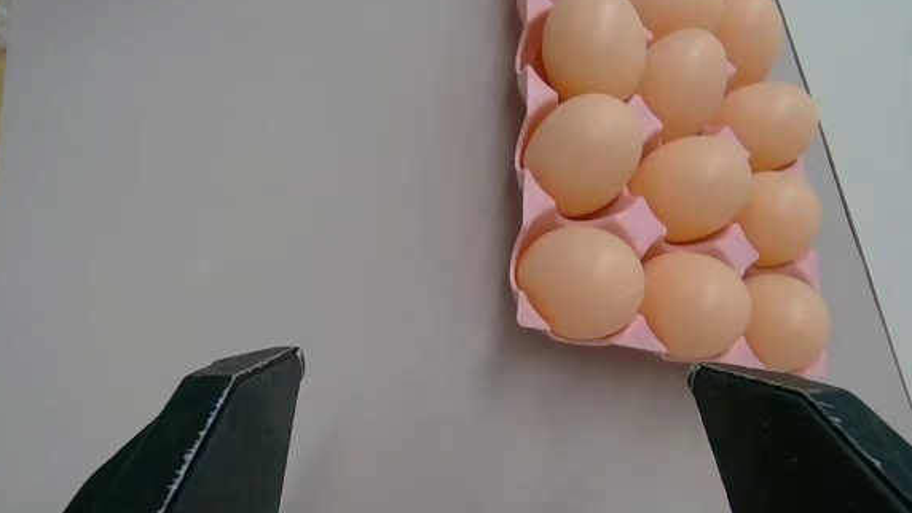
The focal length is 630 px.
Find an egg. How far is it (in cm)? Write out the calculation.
Position in the image: (581, 279)
Edges: (547, 233), (622, 328)
Span in the image = √((622 - 547)² + (328 - 233)²) = 121 px
Actual span ≈ 4.0 cm
Distance = focal length × actual span / span in the image = 630 × 4.0 / 121 = 20.8 cm
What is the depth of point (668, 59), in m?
0.25
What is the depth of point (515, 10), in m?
0.29
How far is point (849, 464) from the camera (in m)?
0.07
